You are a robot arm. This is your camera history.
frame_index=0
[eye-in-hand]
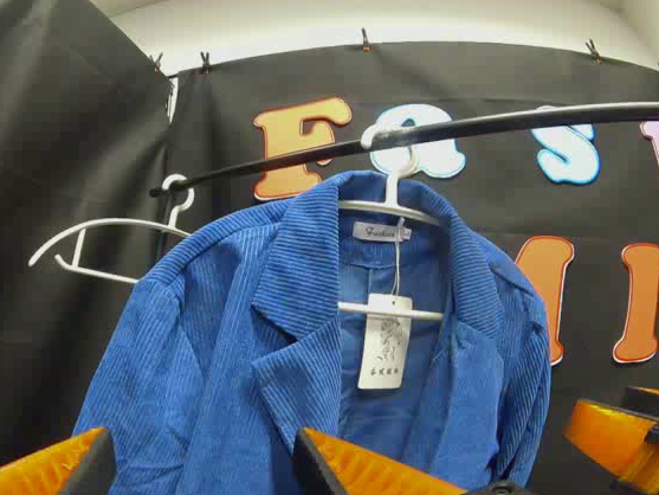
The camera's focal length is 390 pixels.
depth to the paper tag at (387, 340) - 0.309 m.
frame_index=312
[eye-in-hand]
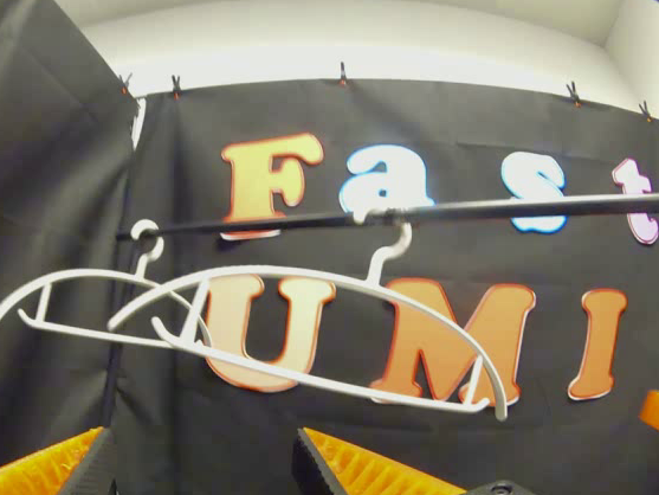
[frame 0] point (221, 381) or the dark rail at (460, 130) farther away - The dark rail at (460, 130).
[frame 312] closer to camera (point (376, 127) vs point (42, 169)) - Point (42, 169).
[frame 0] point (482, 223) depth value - 0.800 m.
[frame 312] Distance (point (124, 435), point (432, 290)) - 0.856 m.
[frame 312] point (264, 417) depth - 0.757 m.
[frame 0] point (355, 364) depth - 0.306 m.
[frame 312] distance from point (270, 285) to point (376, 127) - 0.536 m.
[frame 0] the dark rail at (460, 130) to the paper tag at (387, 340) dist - 0.219 m.
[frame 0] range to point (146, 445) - 0.230 m.
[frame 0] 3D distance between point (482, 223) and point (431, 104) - 0.373 m.
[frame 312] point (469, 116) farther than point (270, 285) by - 0.126 m.
